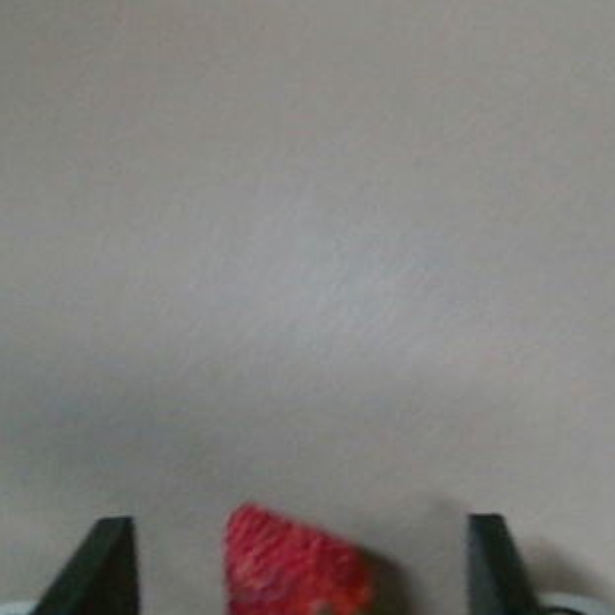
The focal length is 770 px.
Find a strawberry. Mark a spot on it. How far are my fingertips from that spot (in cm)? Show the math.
Where the fingertips would meet: pixel (302, 552), depth: about 16.4 cm
Strawberry: pixel (297, 582), depth: about 15.8 cm
Ahead = object depth - fingertip depth = 15.8 - 16.4 = -0.6 cm
Right of the fingertips: about -0.1 cm
Down from the fingertips: about 0.4 cm
Straight-line distance = sqrt(ahead^2 + right^2 + down^2) = sqrt((-0.6)^2 + (-0.1)^2 + 0.4^2) = 0.7 cm
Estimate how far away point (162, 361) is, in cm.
20.6
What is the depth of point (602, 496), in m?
0.163
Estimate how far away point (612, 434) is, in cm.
16.6
